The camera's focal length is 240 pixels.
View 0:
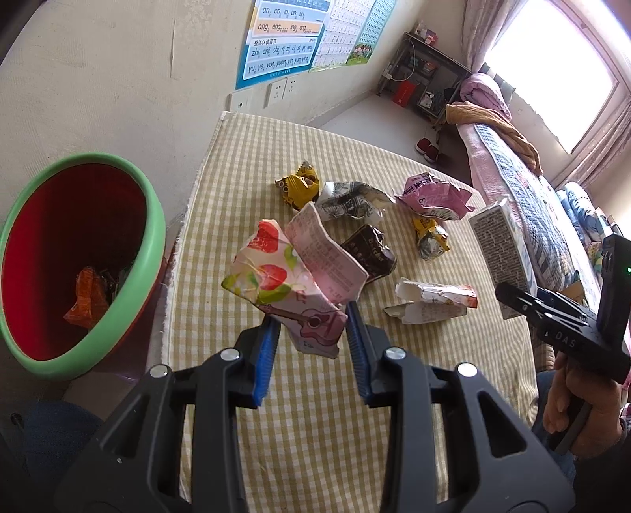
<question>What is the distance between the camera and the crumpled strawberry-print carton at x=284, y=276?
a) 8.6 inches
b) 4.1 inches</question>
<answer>b</answer>
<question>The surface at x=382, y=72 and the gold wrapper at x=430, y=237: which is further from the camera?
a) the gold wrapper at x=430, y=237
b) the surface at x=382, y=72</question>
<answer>b</answer>
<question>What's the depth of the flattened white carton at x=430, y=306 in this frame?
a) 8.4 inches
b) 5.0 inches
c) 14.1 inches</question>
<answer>a</answer>
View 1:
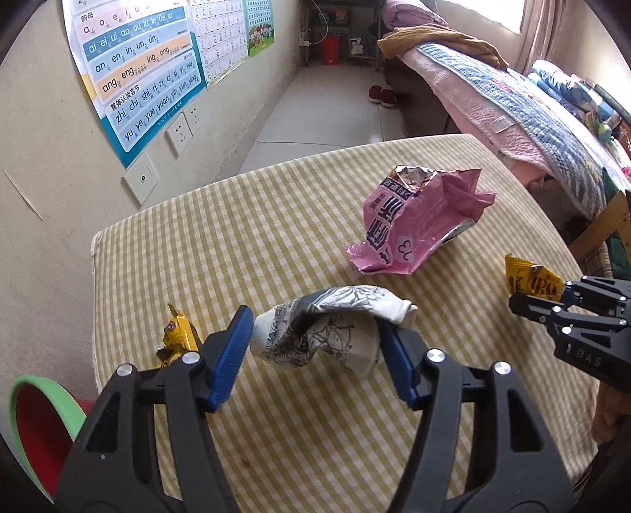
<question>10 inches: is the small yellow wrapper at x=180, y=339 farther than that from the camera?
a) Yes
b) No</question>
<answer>b</answer>
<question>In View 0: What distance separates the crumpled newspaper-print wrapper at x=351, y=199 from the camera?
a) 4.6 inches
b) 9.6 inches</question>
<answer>b</answer>
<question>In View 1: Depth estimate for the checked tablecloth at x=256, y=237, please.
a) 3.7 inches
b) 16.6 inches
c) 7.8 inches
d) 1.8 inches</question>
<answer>c</answer>
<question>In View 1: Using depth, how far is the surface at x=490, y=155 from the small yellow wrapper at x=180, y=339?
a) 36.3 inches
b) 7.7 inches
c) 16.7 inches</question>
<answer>c</answer>
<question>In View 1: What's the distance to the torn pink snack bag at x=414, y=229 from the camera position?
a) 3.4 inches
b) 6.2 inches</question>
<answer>b</answer>
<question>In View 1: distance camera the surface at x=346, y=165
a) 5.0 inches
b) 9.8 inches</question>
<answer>b</answer>
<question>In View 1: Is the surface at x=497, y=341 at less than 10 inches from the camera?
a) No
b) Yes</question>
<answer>b</answer>
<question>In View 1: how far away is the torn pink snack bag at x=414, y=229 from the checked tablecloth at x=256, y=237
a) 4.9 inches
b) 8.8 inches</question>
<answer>a</answer>
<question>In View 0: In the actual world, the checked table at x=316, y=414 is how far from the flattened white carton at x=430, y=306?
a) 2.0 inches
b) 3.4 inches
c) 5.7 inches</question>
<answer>c</answer>
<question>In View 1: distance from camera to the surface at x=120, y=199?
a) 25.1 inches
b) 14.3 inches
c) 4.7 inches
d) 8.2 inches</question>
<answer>b</answer>
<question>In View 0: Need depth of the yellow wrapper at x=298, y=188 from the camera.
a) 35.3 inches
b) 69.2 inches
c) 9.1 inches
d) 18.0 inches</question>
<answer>c</answer>
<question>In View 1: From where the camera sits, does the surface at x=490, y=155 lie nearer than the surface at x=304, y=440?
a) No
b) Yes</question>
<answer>a</answer>
